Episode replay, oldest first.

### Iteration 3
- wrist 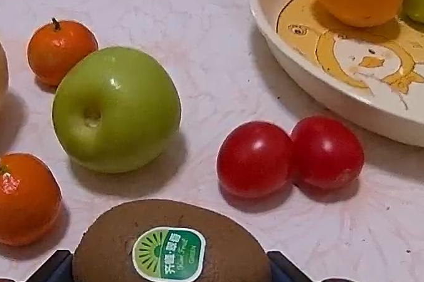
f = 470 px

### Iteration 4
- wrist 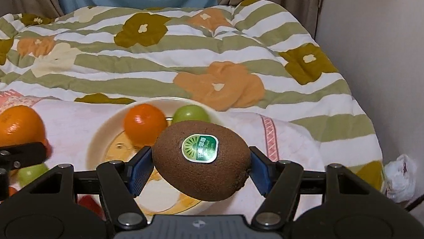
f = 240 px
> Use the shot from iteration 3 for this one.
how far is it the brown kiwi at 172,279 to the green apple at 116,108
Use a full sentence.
The direct distance between the brown kiwi at 172,279 and the green apple at 116,108 works out to 3.3 inches.
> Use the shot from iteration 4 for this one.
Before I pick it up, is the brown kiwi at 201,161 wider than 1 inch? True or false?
True
